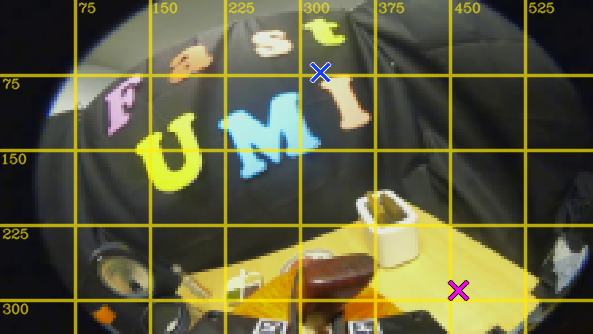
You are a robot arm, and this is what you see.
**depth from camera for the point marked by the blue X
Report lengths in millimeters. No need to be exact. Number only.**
822

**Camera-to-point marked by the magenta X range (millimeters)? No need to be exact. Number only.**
219

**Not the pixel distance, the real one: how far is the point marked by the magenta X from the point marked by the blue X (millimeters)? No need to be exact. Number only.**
1065

